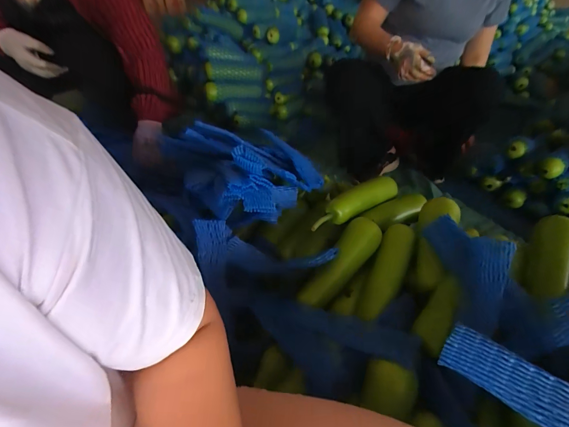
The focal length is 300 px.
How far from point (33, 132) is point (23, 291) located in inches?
2.76

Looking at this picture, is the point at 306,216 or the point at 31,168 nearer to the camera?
the point at 31,168

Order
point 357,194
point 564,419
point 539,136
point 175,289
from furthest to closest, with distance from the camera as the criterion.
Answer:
point 539,136, point 357,194, point 564,419, point 175,289

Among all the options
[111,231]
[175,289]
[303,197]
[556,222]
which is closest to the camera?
[111,231]

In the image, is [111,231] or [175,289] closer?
[111,231]

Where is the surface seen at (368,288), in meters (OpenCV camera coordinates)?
(0.161, 0.142, 0.565)

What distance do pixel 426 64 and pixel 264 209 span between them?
0.641 meters

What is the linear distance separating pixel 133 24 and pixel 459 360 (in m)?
1.019

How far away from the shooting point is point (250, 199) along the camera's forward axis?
55.2 centimetres

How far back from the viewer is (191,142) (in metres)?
0.715

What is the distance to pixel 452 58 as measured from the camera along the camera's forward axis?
969 millimetres

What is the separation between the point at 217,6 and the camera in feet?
4.420

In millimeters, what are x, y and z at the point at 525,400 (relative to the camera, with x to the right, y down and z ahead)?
(239, 185, 288)

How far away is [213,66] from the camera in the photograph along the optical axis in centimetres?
115.4

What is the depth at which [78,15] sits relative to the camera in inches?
31.86

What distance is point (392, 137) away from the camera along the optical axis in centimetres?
148.3

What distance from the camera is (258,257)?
0.605 meters

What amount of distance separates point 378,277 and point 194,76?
3.580 feet

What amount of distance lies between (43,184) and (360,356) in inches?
16.48

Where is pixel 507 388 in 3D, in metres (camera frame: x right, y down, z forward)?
(0.227, 0.178, 0.298)

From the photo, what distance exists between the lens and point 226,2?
1.269 m

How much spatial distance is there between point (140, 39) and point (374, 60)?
0.711m

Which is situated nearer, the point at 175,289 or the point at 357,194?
the point at 175,289
